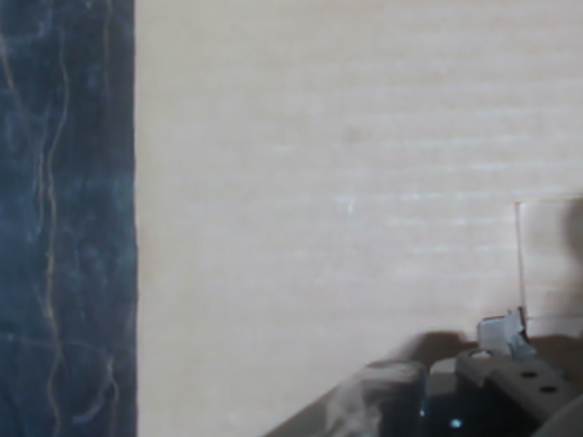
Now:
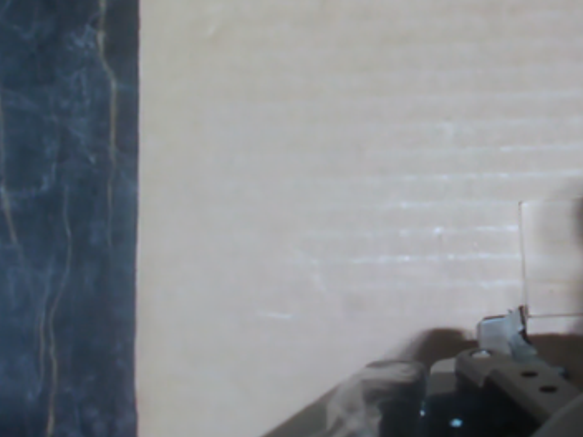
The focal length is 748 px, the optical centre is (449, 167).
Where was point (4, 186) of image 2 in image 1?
[0, 32]
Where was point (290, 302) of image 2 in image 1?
[290, 137]
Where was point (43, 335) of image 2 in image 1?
[42, 178]
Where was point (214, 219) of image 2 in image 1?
[212, 58]
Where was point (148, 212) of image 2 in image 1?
[145, 53]
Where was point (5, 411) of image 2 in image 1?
[5, 254]
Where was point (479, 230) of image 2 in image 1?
[476, 63]
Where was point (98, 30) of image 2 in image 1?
out of view
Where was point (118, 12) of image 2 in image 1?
out of view
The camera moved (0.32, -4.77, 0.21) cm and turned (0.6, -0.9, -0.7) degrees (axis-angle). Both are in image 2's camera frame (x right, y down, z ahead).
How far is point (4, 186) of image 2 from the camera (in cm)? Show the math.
In image 1: (0, 32)
Lens distortion: small
Corrected for the turn = (0, 32) rotated by (-0.6, 0.9, 0.7) degrees = (18, 36)
Shift in y = 36 - 186 = -150 px
Pixels from centre = 36 - 167 = -131 px
Depth = (focal length × move down - pixels from centre × move ahead) / shift = (748 × (-4.77) - (-131) × 0.21) / (-150) = (-3567.96 - (-27.51)) / (-150) = -3540.45 / (-150) = 23.6 cm
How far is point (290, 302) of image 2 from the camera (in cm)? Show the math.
In image 1: (290, 137)
Lens distortion: small
Corrected for the turn = (290, 137) rotated by (-0.6, 0.9, 0.7) degrees = (303, 143)
Shift in y = 143 - 302 = -159 px
Pixels from centre = 143 - 167 = -24 px
Depth = (focal length × move down - pixels from centre × move ahead) / shift = (748 × (-4.77) - (-24) × 0.21) / (-159) = (-3567.96 - (-5.04)) / (-159) = -3562.92 / (-159) = 22.4 cm
